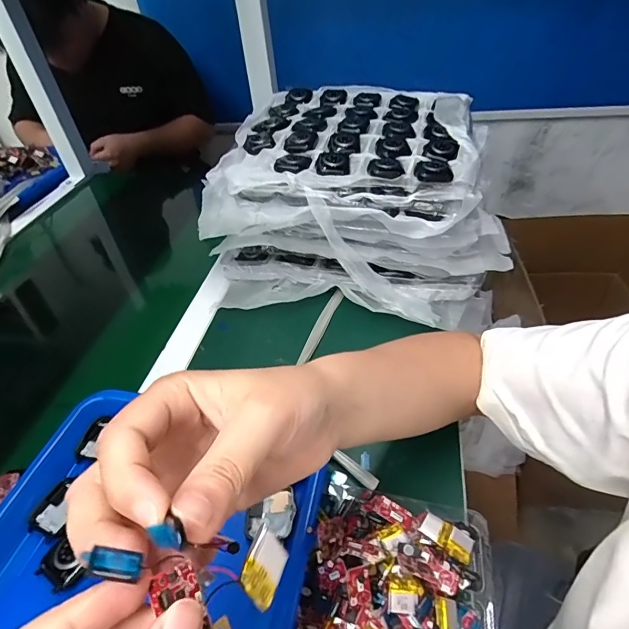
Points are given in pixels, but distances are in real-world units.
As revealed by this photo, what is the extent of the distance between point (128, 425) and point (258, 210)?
13.76 inches

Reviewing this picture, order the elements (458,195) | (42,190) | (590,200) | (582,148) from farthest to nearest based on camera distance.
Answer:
(590,200) > (582,148) > (42,190) > (458,195)

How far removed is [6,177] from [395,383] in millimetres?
966

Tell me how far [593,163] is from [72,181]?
47.53 inches

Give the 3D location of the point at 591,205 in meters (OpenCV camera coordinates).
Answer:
(0.795, -0.313, 1.193)

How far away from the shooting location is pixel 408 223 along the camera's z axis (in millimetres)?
427

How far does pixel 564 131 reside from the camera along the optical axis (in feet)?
3.10

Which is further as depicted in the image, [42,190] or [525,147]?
[525,147]

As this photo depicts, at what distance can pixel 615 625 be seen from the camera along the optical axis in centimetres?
21.5

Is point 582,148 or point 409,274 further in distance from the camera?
point 582,148

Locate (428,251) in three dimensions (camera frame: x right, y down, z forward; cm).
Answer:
(12.9, -7.1, 46.9)

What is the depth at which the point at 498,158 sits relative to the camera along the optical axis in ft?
3.40

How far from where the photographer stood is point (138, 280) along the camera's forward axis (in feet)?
3.37

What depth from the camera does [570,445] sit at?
0.27 metres

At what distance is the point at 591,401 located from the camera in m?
0.25

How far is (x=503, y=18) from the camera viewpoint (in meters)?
0.63

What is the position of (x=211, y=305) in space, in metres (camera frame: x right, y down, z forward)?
(-0.133, -0.011, 0.537)

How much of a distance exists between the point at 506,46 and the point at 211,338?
0.72 meters

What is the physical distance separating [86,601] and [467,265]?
44.2 centimetres

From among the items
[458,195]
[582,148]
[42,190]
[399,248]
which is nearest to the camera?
[458,195]

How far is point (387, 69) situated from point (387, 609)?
98.8 centimetres

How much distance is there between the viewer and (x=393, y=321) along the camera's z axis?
0.48 meters

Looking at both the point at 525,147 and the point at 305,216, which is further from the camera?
the point at 525,147
